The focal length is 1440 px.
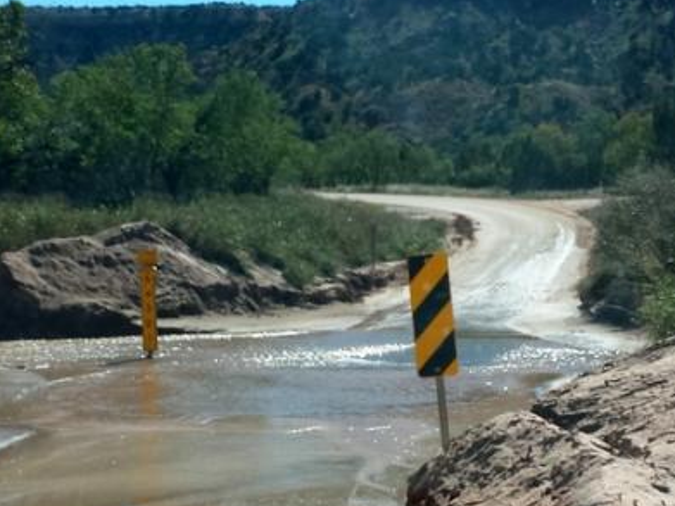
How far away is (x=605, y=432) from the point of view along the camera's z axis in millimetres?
9067

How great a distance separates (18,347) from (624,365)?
453 inches

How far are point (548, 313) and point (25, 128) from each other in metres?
19.4

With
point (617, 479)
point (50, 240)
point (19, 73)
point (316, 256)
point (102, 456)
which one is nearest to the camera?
point (617, 479)

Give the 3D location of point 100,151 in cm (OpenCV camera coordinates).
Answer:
(-673, -290, 4110)

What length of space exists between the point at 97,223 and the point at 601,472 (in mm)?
23926

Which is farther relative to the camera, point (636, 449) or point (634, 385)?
point (634, 385)

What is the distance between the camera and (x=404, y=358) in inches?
760

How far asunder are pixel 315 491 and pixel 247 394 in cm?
553

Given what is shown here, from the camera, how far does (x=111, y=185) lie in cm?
4138

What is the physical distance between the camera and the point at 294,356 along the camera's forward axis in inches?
771

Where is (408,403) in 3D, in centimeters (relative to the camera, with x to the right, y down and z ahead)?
(73, 155, 1488)

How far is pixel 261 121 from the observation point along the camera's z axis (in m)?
47.8

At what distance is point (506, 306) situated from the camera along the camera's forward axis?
27.4 metres

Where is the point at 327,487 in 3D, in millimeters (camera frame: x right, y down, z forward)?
(-74, 1673, 10293)

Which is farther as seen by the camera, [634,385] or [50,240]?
[50,240]

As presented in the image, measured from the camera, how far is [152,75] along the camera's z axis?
43.4 meters

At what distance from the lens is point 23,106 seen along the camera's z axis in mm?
39202

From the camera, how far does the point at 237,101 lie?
46.6m

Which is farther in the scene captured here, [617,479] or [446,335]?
[446,335]

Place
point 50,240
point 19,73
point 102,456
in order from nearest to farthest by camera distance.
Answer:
1. point 102,456
2. point 50,240
3. point 19,73

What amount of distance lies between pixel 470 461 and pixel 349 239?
91.9ft

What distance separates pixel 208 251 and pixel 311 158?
42177mm
